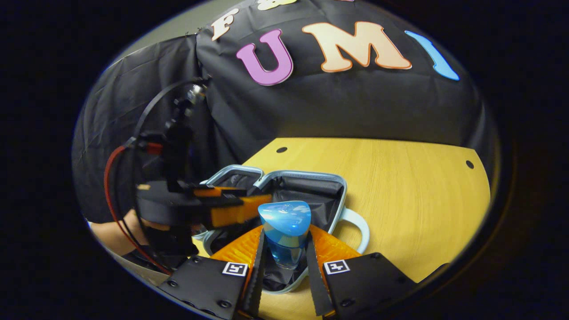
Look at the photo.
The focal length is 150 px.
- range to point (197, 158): 827 millimeters.
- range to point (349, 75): 416 millimeters.
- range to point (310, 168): 491 millimeters.
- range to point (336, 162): 475 millimeters.
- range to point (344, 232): 253 millimeters.
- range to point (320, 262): 72 millimeters.
